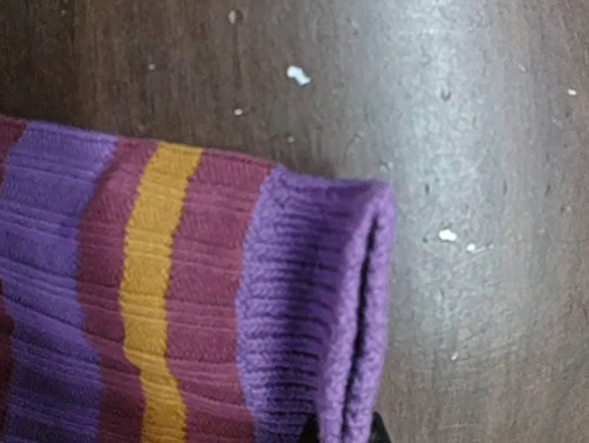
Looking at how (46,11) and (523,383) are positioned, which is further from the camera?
(523,383)

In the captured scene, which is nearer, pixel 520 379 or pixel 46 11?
pixel 46 11

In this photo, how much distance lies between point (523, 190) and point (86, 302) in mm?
108

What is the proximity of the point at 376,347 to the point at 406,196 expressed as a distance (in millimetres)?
35

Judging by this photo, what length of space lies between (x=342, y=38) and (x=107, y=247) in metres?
0.069

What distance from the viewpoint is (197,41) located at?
9.3 cm

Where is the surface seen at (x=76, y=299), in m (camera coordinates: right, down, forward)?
(-0.050, 0.018, 0.095)

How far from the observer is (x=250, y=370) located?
9.6 centimetres

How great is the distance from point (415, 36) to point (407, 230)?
0.045m

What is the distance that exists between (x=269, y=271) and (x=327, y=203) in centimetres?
1.8

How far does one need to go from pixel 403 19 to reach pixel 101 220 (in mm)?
81

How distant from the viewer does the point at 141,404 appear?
99mm

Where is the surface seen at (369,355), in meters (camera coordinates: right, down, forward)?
(0.015, 0.027, 0.087)

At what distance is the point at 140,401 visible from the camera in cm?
9.9

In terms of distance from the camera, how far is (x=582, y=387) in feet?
0.377

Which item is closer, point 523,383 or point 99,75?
point 99,75

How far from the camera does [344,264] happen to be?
8.9cm

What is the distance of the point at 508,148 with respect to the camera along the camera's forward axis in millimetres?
102

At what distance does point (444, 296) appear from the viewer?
0.106m

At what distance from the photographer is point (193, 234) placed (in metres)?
0.093

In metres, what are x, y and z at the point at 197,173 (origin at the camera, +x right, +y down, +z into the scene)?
(-0.020, -0.010, 0.093)
